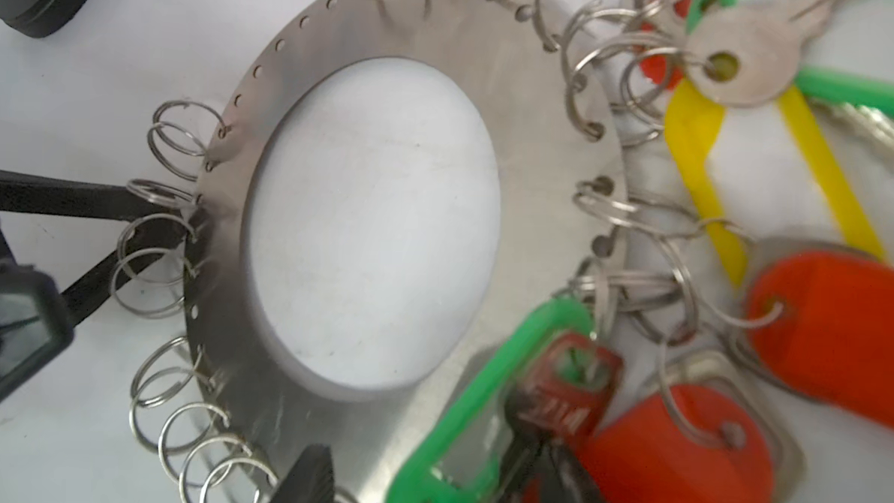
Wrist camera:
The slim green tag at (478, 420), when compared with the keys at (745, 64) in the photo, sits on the left.
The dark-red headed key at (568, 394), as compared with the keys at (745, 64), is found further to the left in the image.
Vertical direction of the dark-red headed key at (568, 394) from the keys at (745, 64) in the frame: down
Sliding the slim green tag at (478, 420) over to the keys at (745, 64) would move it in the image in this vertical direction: up.
